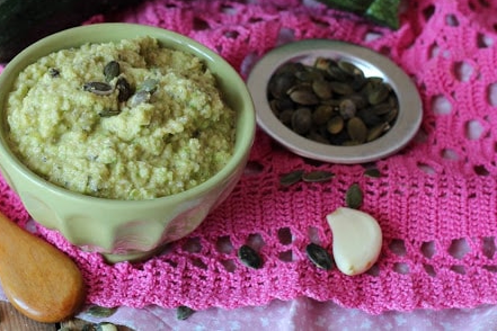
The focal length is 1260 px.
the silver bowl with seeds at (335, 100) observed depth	591 mm
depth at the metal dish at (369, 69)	610 mm
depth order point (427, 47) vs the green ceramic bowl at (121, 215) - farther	point (427, 47)
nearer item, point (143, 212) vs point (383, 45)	point (143, 212)
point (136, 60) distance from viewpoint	515 mm
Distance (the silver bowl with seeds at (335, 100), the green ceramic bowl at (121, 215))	160 mm
